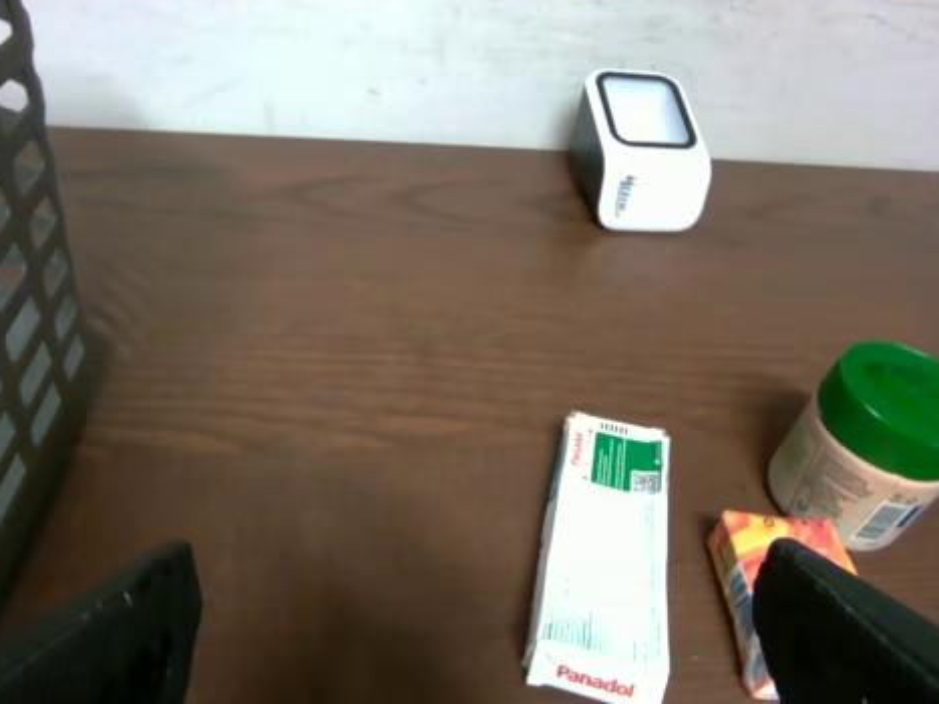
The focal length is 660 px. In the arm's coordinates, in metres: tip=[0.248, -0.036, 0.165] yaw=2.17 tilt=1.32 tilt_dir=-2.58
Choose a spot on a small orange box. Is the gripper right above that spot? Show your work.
Small orange box: pixel (746, 532)
Spot straight below the gripper: below the picture
Error right in the picture ≈ 0.141 m
Error up in the picture ≈ 0.114 m
Picture right, in the arm's axes = (cos(yaw), sin(yaw)) = (cos(2.17), sin(2.17)) = (-0.564, 0.826)
Picture up, in the arm's axes = (-sin(yaw), cos(yaw)) = (-0.826, -0.564)
Move = error right · picture right + error up · picture up = 0.141 · (-0.564, 0.826) + 0.114 · (-0.826, -0.564) = (-0.174, 0.052) m
Goal = tip + move = (0.248, -0.036) + (-0.174, 0.052) = (0.074, 0.016) m
Length of the move = √((-0.174)² + 0.052²) = 0.182 m
Lined up (within 0.02 m)? 0.182 ≥ 0.02, so no
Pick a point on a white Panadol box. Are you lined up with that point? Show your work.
White Panadol box: pixel (600, 620)
Spot straight below the gripper: below the picture
Error right in the picture ≈ 0.071 m
Error up in the picture ≈ 0.074 m
Picture right, in the arm's axes = (cos(yaw), sin(yaw)) = (cos(2.17), sin(2.17)) = (-0.564, 0.826)
Picture up, in the arm's axes = (-sin(yaw), cos(yaw)) = (-0.826, -0.564)
Move = error right · picture right + error up · picture up = 0.071 · (-0.564, 0.826) + 0.074 · (-0.826, -0.564) = (-0.101, 0.017) m
Goal = tip + move = (0.248, -0.036) + (-0.101, 0.017) = (0.147, -0.019) m
Length of the move = √((-0.101)² + 0.017²) = 0.102 m
Lined up (within 0.02 m)? 0.102 ≥ 0.02, so no
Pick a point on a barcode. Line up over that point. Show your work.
Barcode: pixel (644, 481)
Spot straight below the gripper: below the picture
Error right in the picture ≈ 0.102 m
Error up in the picture ≈ 0.144 m
Picture right, in the arm's axes = (cos(yaw), sin(yaw)) = (cos(2.17), sin(2.17)) = (-0.564, 0.826)
Picture up, in the arm's axes = (-sin(yaw), cos(yaw)) = (-0.826, -0.564)
Move = error right · picture right + error up · picture up = 0.102 · (-0.564, 0.826) + 0.144 · (-0.826, -0.564) = (-0.176, 0.003) m
Goal = tip + move = (0.248, -0.036) + (-0.176, 0.003) = (0.072, -0.033) m
Length of the move = √((-0.176)² + 0.003²) = 0.176 m
Already lined up (within 0.02 m)? 0.176 ≥ 0.02, so no
